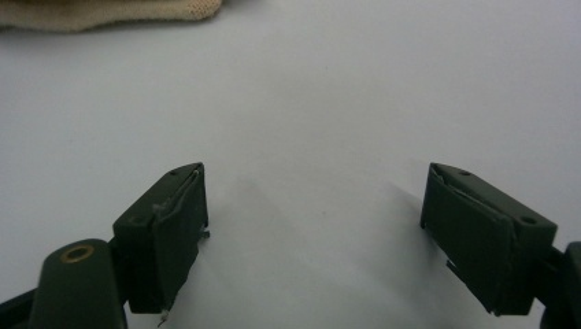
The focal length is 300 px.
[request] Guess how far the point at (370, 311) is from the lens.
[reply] 9.3 cm
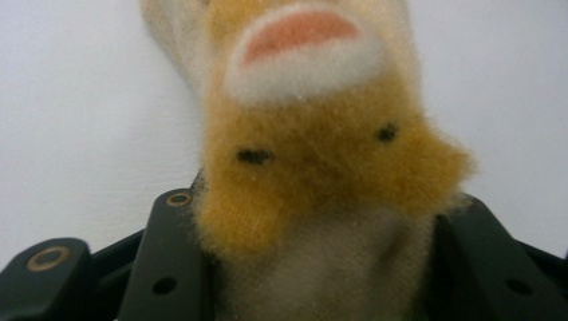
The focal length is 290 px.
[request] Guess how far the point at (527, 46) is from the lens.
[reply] 13.1 cm
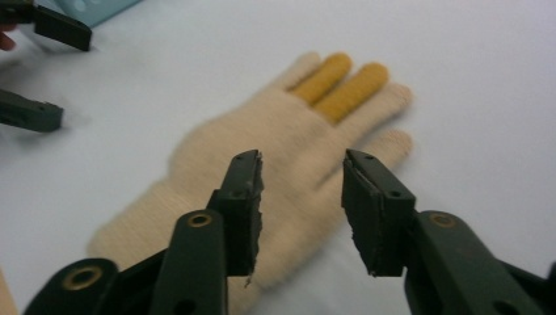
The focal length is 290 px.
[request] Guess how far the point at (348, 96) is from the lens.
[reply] 18.7 cm
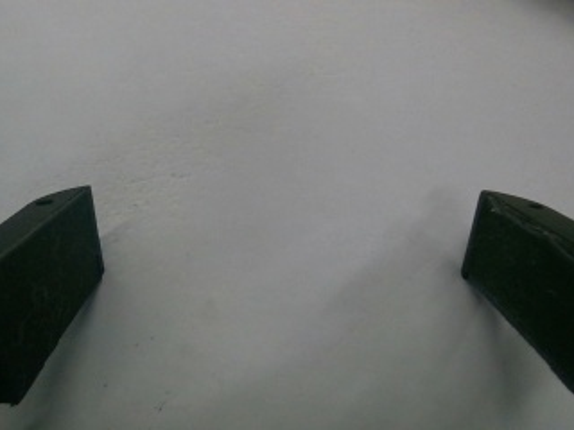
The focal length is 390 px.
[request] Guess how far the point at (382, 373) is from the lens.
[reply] 9.1 cm
